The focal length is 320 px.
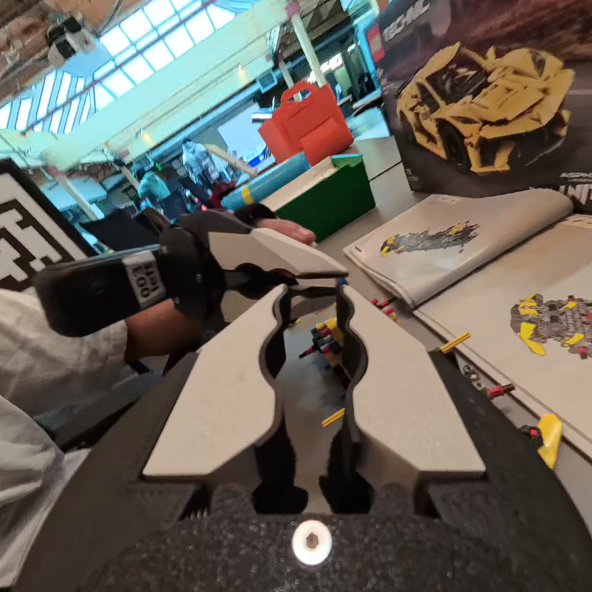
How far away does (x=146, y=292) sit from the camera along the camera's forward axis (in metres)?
0.250

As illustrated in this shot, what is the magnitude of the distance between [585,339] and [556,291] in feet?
0.187

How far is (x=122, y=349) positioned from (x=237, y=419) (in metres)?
0.453

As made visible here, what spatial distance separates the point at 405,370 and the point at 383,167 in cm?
90.4

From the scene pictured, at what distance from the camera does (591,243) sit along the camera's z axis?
0.268 metres

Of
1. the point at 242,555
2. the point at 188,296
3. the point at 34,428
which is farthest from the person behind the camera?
the point at 34,428

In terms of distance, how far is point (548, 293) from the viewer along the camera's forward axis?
0.250 meters

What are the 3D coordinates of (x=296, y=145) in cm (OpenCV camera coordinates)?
(1.2, -65.0, 146.1)

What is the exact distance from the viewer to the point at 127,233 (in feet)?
5.123

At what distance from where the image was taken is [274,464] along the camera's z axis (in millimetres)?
74

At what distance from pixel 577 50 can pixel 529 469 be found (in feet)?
1.154

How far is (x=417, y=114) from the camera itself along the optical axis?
1.601ft

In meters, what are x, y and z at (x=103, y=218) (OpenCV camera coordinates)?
(-0.830, -0.330, 1.492)

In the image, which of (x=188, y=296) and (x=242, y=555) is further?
(x=188, y=296)

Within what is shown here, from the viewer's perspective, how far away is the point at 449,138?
0.448m

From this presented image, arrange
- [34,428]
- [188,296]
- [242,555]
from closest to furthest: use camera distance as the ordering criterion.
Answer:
[242,555] → [188,296] → [34,428]

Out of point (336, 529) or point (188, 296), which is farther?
point (188, 296)

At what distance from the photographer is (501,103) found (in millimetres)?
344

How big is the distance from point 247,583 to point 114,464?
3.8cm

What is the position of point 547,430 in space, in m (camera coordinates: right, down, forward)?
(0.144, 0.077, 0.168)

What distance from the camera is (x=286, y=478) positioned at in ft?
0.796

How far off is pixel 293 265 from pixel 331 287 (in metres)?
0.025
